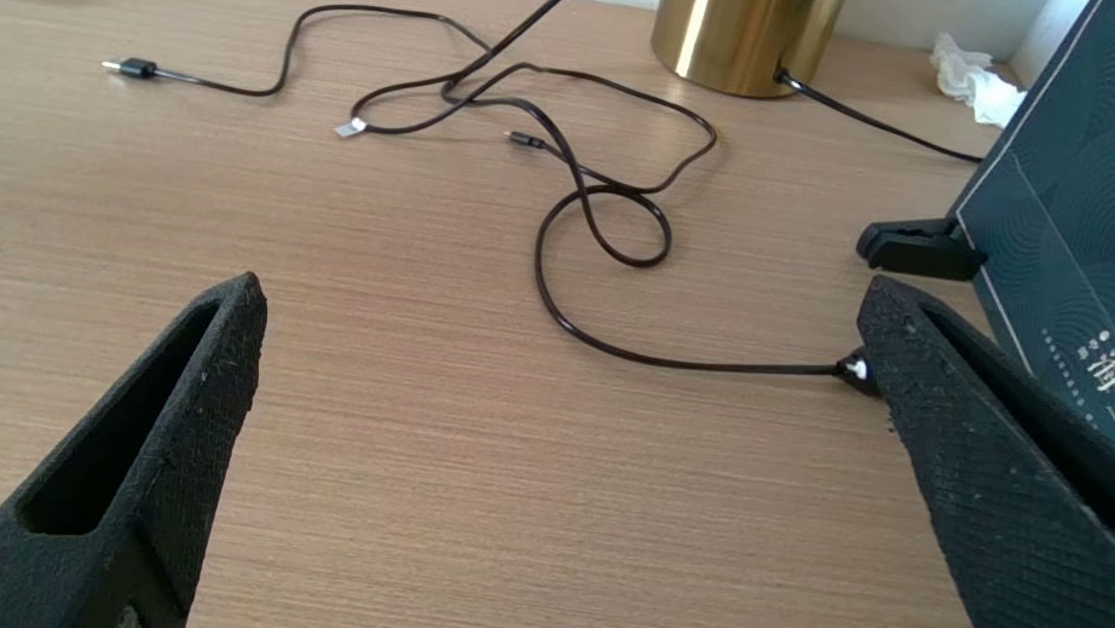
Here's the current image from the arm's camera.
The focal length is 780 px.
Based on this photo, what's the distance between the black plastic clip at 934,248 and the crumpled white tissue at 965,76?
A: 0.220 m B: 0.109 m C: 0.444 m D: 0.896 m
A

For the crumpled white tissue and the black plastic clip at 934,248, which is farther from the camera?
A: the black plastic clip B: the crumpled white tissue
B

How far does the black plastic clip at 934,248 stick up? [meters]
0.019 m

